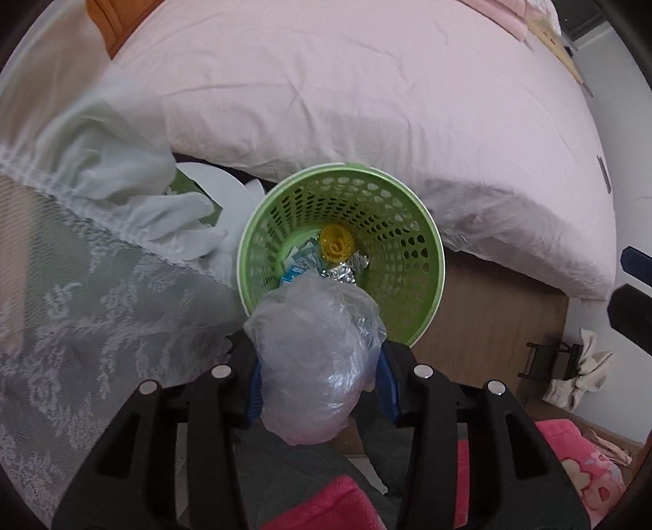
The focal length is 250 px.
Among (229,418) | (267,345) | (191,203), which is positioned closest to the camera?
(229,418)

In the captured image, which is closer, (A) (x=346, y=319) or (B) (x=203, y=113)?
(A) (x=346, y=319)

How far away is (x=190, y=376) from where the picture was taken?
1.318 feet

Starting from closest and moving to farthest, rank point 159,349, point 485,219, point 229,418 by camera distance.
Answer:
1. point 229,418
2. point 159,349
3. point 485,219

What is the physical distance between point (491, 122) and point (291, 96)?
0.387m

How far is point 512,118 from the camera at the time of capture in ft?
1.202

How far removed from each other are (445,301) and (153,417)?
38.98 inches

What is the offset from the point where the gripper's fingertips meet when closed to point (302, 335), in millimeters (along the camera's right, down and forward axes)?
(-7, -9, -39)

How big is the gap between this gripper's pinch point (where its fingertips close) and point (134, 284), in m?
0.163

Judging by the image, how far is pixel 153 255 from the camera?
177 millimetres

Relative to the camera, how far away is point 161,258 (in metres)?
0.187

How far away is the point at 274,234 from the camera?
412mm

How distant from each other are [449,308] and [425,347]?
177mm

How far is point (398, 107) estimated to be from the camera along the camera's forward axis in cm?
33.2

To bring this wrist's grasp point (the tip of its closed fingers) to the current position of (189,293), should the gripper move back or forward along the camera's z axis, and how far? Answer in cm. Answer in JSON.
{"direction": "forward", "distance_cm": 13.8}

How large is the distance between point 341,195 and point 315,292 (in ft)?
1.018

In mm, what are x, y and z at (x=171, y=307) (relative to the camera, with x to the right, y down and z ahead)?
(-172, 48, 251)

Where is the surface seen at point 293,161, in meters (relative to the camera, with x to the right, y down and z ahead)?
(-0.042, -0.158, 0.356)

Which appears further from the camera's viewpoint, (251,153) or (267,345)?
(251,153)

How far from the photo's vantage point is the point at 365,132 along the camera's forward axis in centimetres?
33.6

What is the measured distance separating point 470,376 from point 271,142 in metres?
1.158

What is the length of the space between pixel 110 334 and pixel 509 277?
1.298 m

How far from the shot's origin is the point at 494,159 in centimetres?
35.0

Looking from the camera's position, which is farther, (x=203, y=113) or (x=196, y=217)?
(x=203, y=113)

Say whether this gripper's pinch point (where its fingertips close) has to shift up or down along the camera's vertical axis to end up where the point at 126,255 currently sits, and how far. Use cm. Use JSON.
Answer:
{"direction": "up", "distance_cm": 4.3}

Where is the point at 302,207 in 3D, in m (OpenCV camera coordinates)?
(-0.030, -0.095, 0.404)

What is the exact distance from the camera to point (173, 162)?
0.162m
